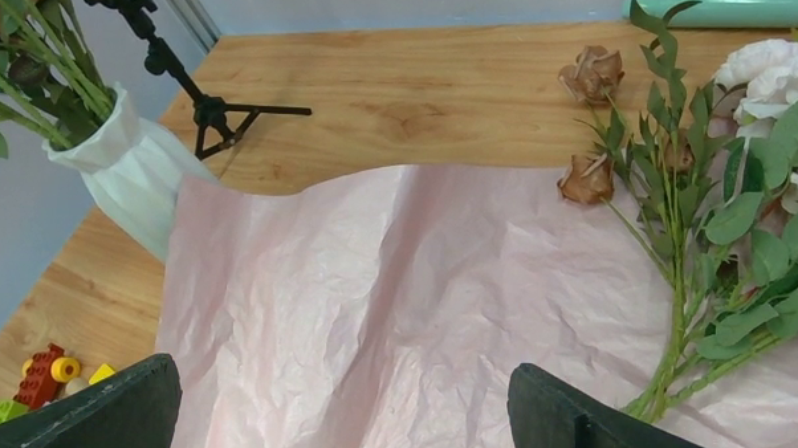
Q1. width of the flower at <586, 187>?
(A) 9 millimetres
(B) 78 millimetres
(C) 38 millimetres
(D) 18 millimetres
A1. (C)

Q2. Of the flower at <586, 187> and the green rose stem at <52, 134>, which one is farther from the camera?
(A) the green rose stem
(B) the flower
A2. (B)

